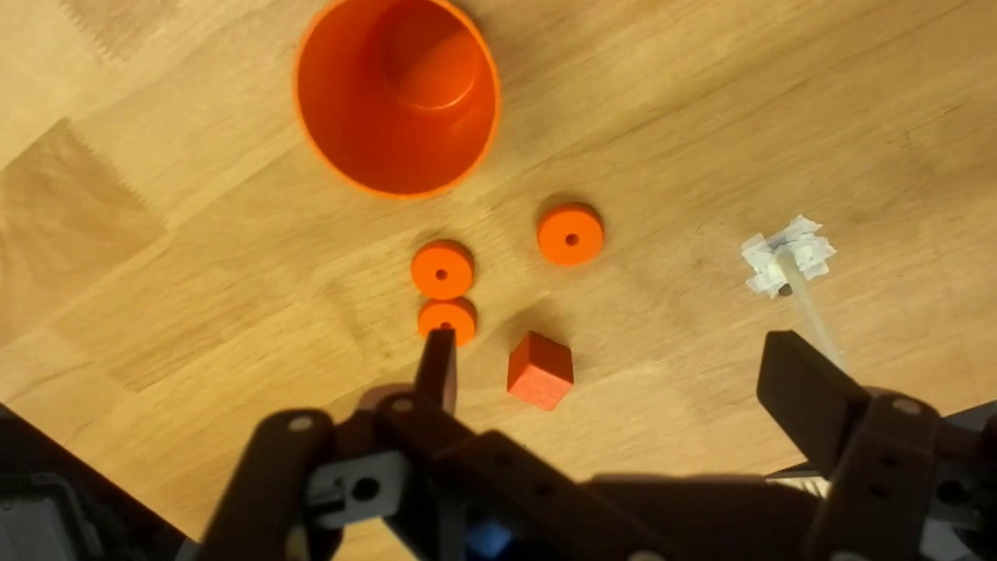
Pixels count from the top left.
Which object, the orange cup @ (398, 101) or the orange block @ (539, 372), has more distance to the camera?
The orange block sits farther back.
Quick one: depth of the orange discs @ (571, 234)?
Maybe 12.7 inches.
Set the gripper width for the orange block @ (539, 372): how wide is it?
1.7 inches, roughly.
